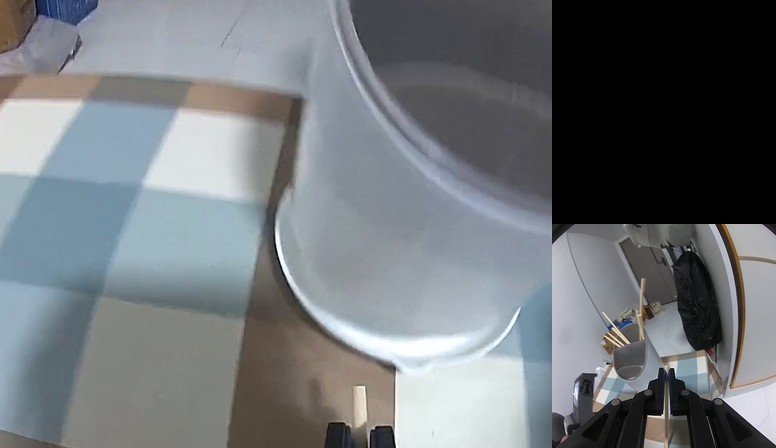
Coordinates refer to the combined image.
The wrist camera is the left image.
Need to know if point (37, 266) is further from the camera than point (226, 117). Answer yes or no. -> no
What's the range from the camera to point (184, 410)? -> 159 millimetres
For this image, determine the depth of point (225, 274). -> 200 millimetres
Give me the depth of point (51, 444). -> 143 millimetres
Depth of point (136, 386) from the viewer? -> 163 millimetres
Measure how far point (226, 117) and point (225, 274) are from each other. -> 113 millimetres
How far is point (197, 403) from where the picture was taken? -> 161 millimetres
